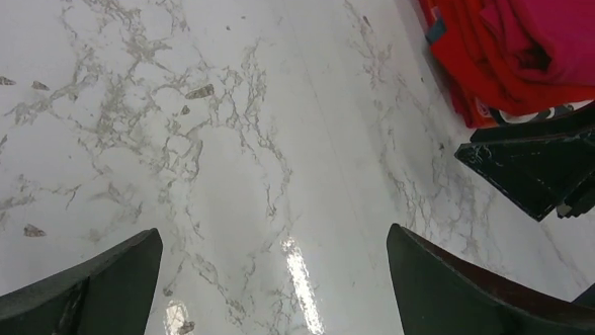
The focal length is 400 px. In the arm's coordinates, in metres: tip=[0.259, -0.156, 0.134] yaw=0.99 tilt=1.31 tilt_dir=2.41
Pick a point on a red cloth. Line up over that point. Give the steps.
Red cloth: at (537, 10)
Where the gripper would land: (175, 284)
Gap right in the picture ≈ 0.296 m
Gap up in the picture ≈ 0.269 m
Picture right, in the arm's axes = (cos(yaw), sin(yaw)) = (cos(0.99), sin(0.99)) = (0.549, 0.836)
Picture up, in the arm's axes = (-sin(yaw), cos(yaw)) = (-0.836, 0.549)
Move = gap right * picture right + gap up * picture up = 0.296 * (0.549, 0.836) + 0.269 * (-0.836, 0.549) = (-0.062, 0.395) m
New position = tip + move = (0.259, -0.156) + (-0.062, 0.395) = (0.197, 0.239) m
Length of the move = sqrt((-0.062)^2 + 0.395^2) = 0.400 m
Lined up already (within 0.02 m)? 0.400 >= 0.02, so no
